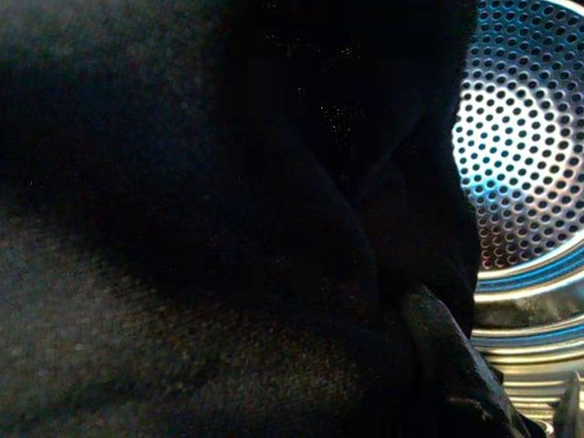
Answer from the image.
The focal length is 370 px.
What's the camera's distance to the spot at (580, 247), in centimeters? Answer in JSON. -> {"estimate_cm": 38.2}
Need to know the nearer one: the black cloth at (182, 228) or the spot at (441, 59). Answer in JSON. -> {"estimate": "black cloth at (182, 228)"}
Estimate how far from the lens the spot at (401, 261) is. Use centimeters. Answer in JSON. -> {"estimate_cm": 9.8}
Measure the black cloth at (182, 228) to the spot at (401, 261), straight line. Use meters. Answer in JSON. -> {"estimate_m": 0.062}
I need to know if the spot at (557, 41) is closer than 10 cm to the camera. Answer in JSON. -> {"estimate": false}
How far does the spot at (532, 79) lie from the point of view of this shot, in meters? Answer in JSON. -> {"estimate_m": 0.394}
